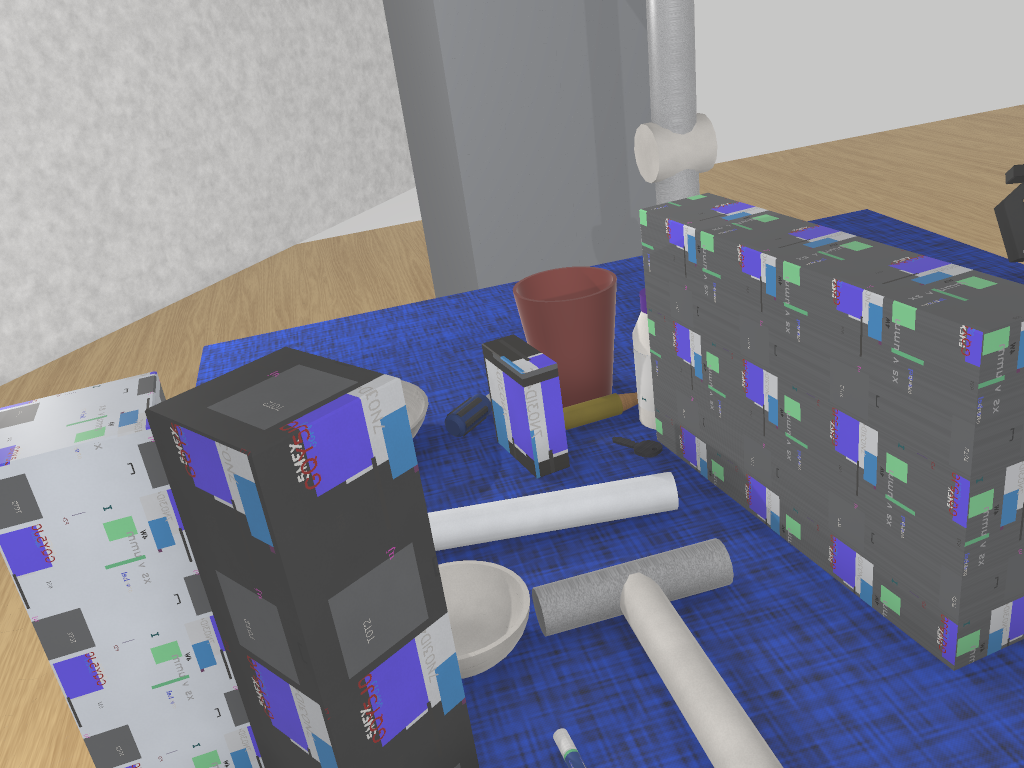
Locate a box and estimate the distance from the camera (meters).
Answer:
(850, 408), 0.462 meters

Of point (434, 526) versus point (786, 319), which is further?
point (434, 526)

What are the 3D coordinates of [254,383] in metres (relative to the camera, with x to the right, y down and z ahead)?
(-0.101, 0.000, 0.359)

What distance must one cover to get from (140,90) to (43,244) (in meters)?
0.83

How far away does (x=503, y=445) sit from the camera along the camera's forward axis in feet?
2.32

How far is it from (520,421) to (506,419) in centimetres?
2.9

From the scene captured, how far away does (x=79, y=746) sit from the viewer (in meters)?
1.71

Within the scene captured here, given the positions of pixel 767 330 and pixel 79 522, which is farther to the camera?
pixel 767 330

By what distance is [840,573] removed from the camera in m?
0.51

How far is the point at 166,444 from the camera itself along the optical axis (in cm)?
34.9

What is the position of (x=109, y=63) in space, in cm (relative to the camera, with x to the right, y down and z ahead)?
(-168.8, -134.4, 384.4)

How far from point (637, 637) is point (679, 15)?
560 millimetres

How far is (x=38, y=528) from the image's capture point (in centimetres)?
36.0

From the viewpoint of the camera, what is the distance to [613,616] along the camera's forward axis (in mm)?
507

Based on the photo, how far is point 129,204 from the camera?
3990 millimetres

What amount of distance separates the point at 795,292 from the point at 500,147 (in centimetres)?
125.7

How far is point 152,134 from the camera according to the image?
4.06 m

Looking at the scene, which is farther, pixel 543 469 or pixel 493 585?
pixel 543 469
